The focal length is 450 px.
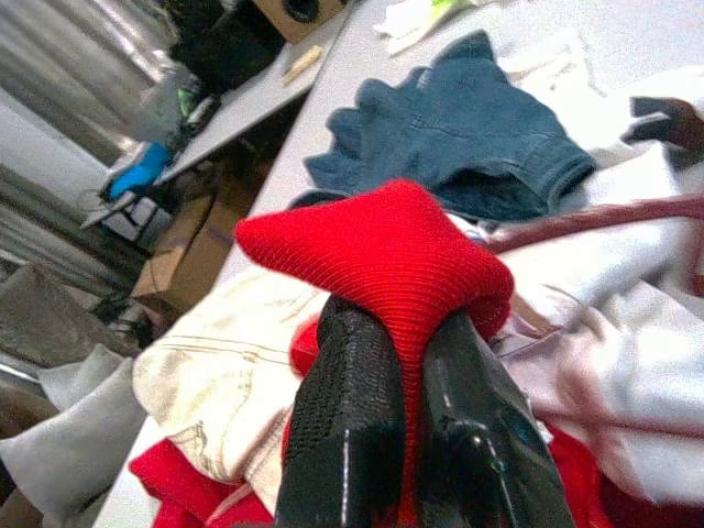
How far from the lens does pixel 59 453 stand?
1013mm

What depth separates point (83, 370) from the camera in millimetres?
1218

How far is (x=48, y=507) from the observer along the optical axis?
1.092 metres

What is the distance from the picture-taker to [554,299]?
0.748ft

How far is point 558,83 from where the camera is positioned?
433 millimetres

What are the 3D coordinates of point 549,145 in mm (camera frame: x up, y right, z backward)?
(78, 125, -285)

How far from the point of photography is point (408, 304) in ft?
0.223

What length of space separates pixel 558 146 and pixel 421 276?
25.4 centimetres

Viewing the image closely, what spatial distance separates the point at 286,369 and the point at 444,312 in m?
0.241

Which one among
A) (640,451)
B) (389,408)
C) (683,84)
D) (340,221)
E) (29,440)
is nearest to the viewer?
(389,408)

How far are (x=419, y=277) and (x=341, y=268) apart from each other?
14mm

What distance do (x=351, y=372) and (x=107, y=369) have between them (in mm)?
1283

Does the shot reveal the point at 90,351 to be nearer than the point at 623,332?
No

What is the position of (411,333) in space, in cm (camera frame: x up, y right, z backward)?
(-1.0, 0.9, -6.7)

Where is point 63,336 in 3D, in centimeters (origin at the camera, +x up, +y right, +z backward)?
(-19.0, -81.7, -126.5)

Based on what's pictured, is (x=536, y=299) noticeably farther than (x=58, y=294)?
No

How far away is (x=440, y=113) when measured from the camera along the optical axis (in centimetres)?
43.7

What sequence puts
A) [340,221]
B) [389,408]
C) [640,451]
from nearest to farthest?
1. [389,408]
2. [340,221]
3. [640,451]

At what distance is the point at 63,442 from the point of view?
1.010 metres

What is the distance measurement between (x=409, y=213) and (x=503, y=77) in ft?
1.281

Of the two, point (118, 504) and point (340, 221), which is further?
point (118, 504)

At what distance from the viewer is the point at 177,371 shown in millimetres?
350

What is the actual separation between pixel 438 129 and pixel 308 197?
148 millimetres
